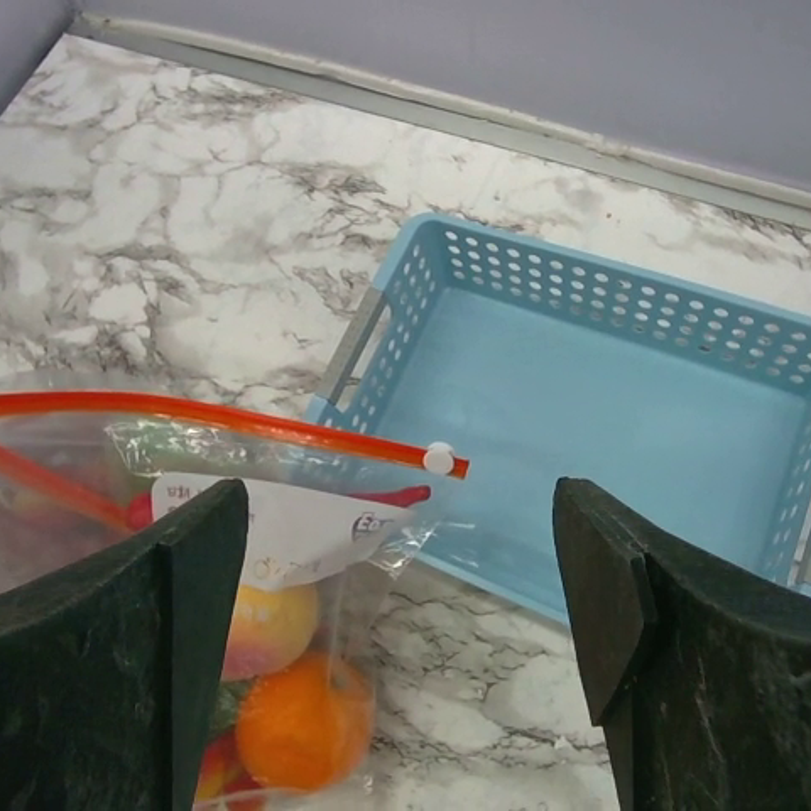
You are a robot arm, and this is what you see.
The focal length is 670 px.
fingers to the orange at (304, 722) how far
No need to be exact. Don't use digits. twenty-six centimetres
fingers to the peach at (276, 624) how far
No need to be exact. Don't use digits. twenty-three centimetres
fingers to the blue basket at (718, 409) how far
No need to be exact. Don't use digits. thirty-six centimetres
